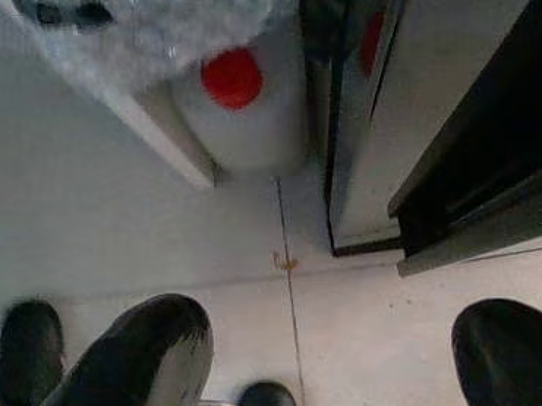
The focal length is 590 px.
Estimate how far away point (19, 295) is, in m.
0.641
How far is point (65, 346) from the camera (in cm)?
64.1
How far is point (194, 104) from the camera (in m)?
0.424
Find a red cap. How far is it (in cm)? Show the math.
Pixel: (245, 101)
Edges: (206, 94), (260, 67)
Size in pixels = √((260 - 206)² + (94 - 67)²) = 60 px
Real size ≈ 4.1 cm
Distance from the camera = focal length · real size / size in pixels = 590 · 4.1 / 60 = 40.3 cm
